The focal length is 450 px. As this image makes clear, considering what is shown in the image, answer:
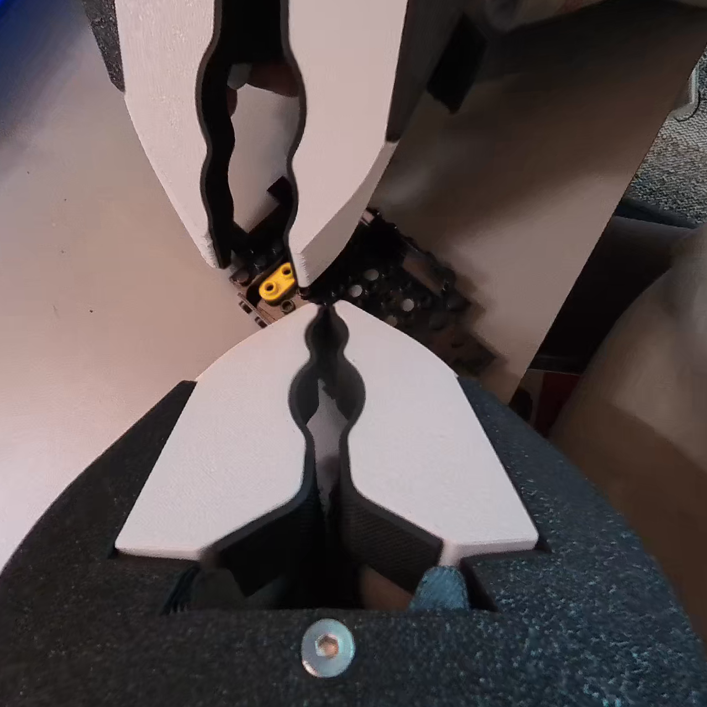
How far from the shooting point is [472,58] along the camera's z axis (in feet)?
0.430

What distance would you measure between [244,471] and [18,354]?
0.130 meters

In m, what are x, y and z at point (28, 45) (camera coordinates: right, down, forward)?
(-0.151, -0.143, 0.192)

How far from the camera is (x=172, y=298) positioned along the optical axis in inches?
6.12

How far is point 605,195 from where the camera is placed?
154mm

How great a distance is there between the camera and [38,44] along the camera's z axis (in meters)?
0.191

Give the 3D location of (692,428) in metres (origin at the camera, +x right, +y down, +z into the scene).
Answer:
(0.105, 0.023, 0.148)

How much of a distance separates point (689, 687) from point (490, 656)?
0.023 meters

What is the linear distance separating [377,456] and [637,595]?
0.040m

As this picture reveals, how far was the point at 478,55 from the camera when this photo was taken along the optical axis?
132 mm

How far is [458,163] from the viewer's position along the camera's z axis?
161 mm

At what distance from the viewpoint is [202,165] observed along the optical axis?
0.391ft

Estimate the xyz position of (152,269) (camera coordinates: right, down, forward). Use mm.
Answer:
(-75, -31, 159)

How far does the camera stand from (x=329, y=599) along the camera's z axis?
12.9 cm

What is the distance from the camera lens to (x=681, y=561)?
0.133 meters
